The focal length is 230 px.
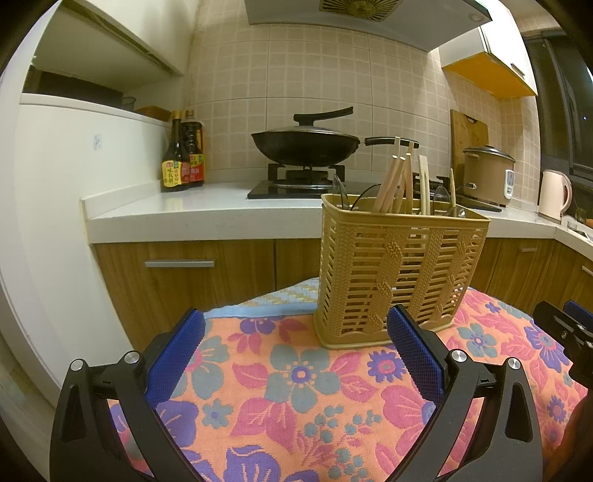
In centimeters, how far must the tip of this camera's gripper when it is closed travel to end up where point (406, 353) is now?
6.9

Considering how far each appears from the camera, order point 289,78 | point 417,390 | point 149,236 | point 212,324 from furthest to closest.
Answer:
1. point 289,78
2. point 149,236
3. point 212,324
4. point 417,390

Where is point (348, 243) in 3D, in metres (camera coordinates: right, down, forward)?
(0.041, -0.002, 0.176)

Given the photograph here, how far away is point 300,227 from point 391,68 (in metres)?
0.982

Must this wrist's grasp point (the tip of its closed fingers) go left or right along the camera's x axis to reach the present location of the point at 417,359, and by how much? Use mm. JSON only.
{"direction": "right", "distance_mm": 48}

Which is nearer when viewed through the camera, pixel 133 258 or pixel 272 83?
pixel 133 258

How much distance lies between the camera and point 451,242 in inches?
7.11

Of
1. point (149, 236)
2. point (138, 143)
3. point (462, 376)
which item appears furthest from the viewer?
point (138, 143)

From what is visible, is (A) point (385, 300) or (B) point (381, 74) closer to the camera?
(A) point (385, 300)

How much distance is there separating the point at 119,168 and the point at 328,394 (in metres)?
0.634

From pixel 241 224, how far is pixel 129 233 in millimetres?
219

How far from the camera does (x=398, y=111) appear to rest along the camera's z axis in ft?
2.706

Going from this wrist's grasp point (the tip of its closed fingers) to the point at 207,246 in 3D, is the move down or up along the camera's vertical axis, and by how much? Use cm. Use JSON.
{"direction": "up", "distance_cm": 3.4}

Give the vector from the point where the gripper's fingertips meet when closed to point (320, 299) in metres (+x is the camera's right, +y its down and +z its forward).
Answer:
(0.026, 0.023, 0.110)

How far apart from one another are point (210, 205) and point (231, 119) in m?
0.630

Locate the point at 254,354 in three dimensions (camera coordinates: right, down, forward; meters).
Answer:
(-0.043, 0.109, 0.208)

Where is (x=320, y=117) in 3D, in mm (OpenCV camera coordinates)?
(71, -375, 585)

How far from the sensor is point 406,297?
7.82 inches

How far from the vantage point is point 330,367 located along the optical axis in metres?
0.195

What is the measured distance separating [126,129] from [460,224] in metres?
0.718

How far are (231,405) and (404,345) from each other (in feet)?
0.493

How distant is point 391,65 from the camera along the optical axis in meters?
0.737

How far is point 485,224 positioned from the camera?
18.1cm

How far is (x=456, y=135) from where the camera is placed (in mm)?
840

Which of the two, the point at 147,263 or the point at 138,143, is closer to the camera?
the point at 147,263

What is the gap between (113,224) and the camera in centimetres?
32.4

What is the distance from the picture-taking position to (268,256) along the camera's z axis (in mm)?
387
